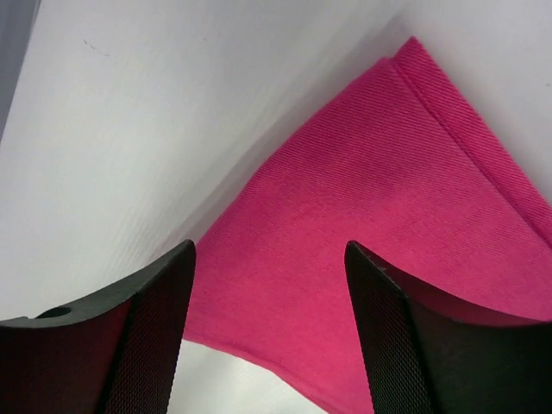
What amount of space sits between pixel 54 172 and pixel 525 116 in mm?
283

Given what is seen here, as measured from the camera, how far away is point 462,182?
18.7 cm

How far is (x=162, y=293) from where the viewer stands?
0.105 m

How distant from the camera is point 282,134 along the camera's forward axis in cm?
19.3

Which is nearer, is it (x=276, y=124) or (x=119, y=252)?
(x=276, y=124)

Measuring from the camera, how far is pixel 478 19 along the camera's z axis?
0.506 feet

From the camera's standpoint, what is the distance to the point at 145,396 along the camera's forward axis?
0.092 meters

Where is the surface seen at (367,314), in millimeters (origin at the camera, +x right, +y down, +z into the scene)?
(32, 37, 118)

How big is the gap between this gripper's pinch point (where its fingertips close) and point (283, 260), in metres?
0.084

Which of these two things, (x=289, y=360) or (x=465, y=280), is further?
(x=289, y=360)

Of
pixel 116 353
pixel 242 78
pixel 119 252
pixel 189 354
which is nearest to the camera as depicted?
pixel 116 353

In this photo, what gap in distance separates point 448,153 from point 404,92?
0.041 meters

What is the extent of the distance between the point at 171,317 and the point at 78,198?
6.40 inches

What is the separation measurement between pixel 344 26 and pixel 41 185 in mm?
219

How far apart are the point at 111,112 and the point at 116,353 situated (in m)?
0.164

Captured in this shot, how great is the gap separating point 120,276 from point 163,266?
0.182 m

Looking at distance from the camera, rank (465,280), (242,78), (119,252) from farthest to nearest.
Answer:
(119,252) → (465,280) → (242,78)

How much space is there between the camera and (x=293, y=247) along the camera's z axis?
0.741 ft

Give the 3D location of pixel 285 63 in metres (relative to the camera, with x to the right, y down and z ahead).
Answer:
(0.004, -0.075, 0.173)

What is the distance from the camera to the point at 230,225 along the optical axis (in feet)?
0.740

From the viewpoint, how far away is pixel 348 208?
207 millimetres

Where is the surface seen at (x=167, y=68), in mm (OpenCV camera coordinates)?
(-59, -75, 181)

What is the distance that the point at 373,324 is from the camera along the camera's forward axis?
112 millimetres

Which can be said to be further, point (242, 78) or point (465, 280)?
point (465, 280)

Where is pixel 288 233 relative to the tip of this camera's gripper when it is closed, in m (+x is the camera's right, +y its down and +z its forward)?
(0.011, -0.002, 0.071)

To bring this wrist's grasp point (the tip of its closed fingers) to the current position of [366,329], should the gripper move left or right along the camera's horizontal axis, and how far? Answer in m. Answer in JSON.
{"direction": "right", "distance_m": 0.035}

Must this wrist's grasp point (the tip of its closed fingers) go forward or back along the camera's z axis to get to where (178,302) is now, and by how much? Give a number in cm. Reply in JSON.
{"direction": "back", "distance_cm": 2.6}
